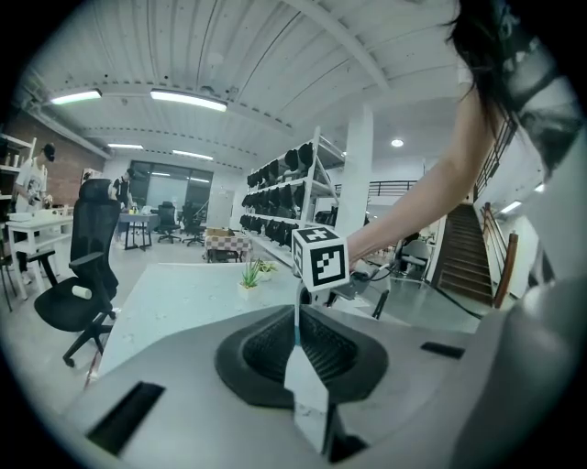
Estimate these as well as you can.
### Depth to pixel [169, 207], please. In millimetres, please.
3105 millimetres

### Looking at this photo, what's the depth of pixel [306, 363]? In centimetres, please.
20.7 centimetres

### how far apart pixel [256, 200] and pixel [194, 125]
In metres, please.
2.627 metres

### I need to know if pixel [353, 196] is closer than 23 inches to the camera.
no

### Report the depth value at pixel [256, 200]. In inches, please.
88.7 inches

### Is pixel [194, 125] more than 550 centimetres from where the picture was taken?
no

